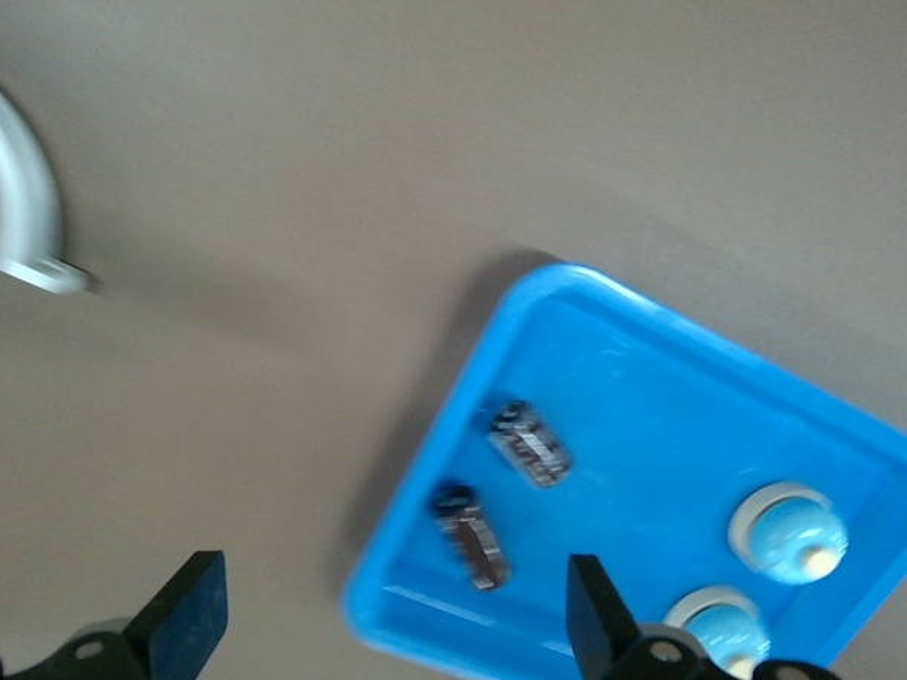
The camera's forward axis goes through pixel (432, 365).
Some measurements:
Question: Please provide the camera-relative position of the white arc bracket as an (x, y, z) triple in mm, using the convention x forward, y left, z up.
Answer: (277, 195, 63)

